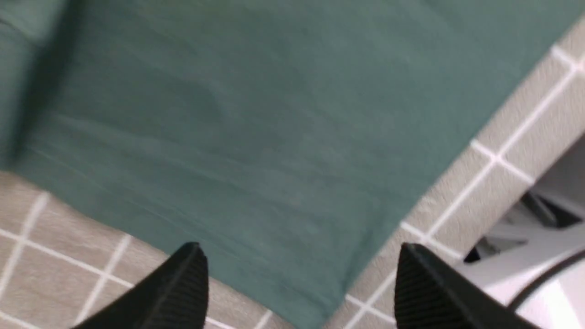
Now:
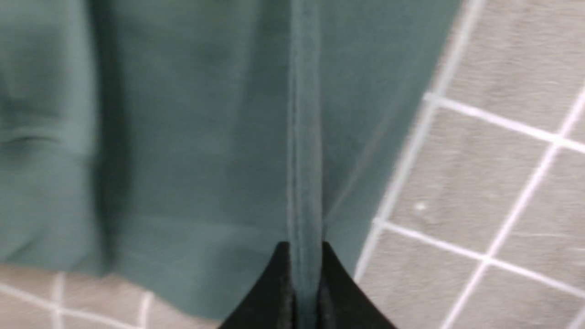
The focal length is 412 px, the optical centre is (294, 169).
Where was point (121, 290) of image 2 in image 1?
[13, 191]
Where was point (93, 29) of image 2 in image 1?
out of view
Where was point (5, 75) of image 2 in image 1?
out of view
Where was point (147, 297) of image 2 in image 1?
[40, 201]
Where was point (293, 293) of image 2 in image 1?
on the gripper
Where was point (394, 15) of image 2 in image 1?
out of view
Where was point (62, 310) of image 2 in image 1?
out of view
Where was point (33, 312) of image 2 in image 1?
out of view
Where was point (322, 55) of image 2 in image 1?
out of view
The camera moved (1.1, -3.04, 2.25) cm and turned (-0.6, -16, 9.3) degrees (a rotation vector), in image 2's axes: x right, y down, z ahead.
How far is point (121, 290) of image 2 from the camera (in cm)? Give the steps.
Same point in image 1: (13, 191)
Lens distortion: small
With the camera's turn undone = (13, 191) rotated by (0.6, 16, -9.3) degrees = (163, 215)
Parallax in y = 215 - 290 = -75 px
Pixels from centre = 215 - 169 = 46 px
Depth = (focal length · move down - pixels from centre · move ahead) / parallax = (412 · (-3.04) - 46 · 2.25) / (-75) = (-1252.48 - 103.5) / (-75) = -1355.98 / (-75) = 18.1 cm
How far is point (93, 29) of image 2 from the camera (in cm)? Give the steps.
Same point in image 1: out of view, so can't triangulate
Depth by eye ≈ 13.0 cm
